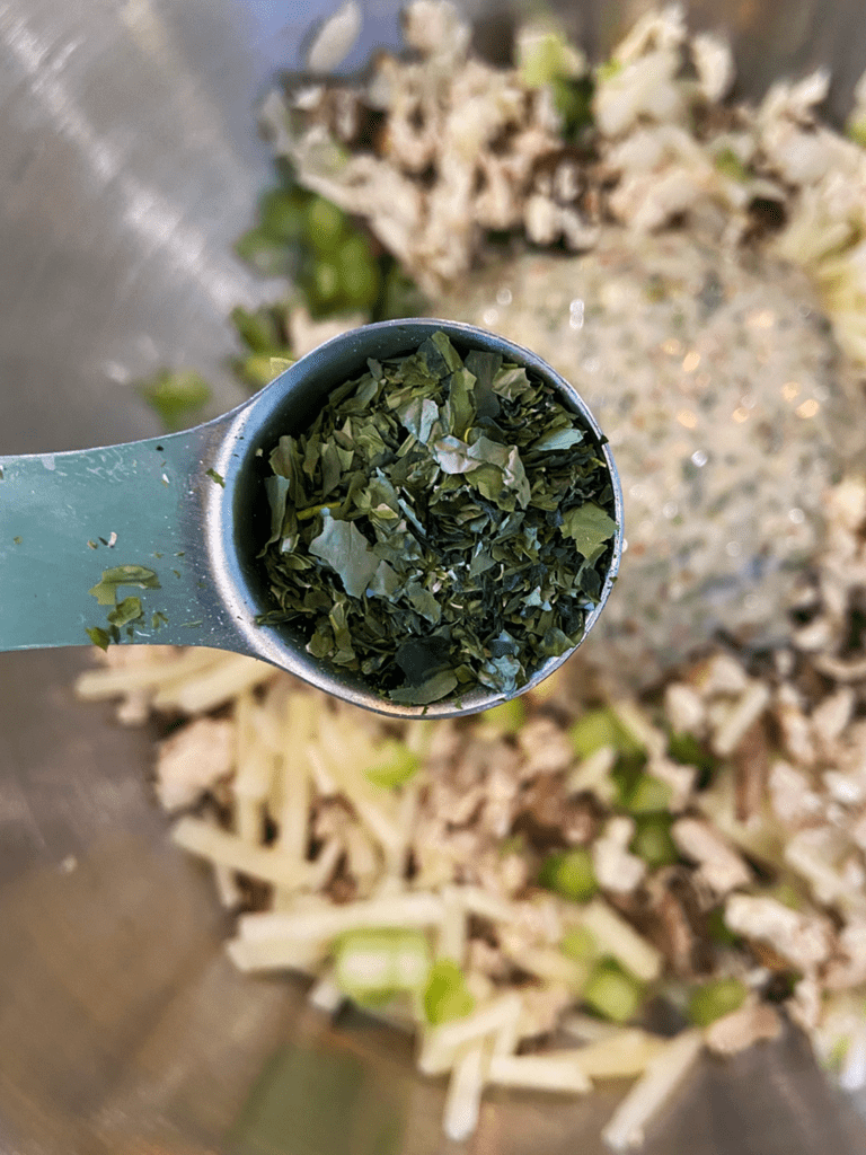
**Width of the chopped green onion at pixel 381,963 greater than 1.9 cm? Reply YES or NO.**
NO.

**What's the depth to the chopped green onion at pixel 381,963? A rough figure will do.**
14 cm.

